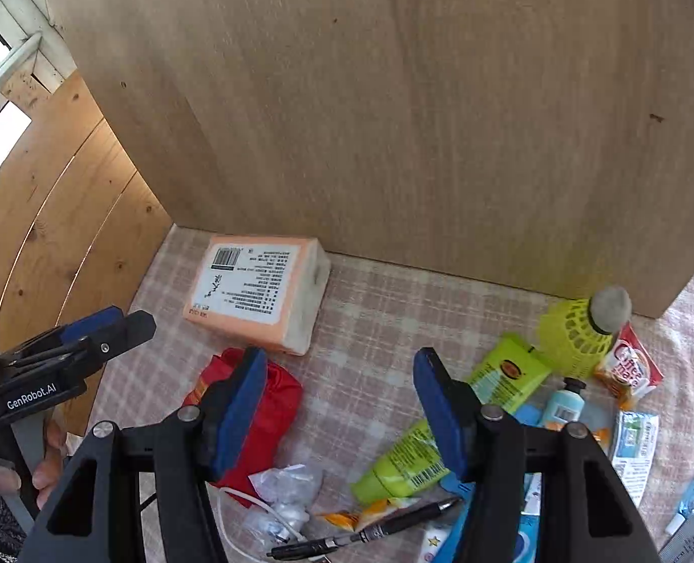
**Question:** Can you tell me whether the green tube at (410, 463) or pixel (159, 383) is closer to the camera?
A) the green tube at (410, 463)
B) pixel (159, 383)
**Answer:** A)

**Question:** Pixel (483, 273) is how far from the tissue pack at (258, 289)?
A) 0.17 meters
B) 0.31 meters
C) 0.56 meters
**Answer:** A)

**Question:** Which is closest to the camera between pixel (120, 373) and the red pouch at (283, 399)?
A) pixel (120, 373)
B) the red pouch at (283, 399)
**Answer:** B)

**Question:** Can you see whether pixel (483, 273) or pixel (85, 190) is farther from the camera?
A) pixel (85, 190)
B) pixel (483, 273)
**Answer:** A)

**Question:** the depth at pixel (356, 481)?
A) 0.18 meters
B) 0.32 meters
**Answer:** A)

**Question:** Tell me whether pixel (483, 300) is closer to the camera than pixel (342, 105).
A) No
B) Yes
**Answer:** A)

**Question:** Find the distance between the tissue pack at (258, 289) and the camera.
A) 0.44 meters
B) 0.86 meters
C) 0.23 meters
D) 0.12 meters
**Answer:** C)

